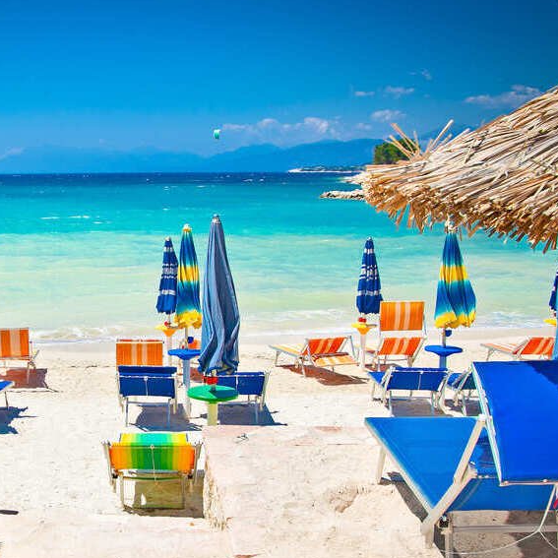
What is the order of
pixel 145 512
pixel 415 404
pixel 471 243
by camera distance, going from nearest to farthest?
pixel 145 512 < pixel 415 404 < pixel 471 243

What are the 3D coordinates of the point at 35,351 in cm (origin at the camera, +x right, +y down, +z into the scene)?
(-320, 96, 969)

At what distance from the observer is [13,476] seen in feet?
19.9

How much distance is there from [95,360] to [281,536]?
23.7ft

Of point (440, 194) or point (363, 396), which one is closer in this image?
point (440, 194)

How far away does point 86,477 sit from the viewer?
6.05 m

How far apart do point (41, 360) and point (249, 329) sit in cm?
438

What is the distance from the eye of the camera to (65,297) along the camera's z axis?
1725 cm

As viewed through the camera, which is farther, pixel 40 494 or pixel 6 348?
pixel 6 348

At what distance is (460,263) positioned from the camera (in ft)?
27.3

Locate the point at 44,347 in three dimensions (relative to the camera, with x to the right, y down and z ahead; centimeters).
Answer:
(-374, 110, 1173)

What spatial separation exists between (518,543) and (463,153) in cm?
212

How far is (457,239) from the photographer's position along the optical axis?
8.26m

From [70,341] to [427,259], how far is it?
16.4m

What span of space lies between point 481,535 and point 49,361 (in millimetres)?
7909

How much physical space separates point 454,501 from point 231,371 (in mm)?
3922

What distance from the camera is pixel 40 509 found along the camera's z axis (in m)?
5.30

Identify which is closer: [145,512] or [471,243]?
[145,512]

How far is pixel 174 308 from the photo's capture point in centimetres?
918

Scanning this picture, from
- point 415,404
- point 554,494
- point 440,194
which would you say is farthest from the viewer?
point 415,404

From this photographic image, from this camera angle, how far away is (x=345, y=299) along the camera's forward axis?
17.0 metres

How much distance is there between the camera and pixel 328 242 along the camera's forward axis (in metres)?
32.4

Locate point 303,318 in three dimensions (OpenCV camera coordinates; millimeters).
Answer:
(502, 804, 14935)
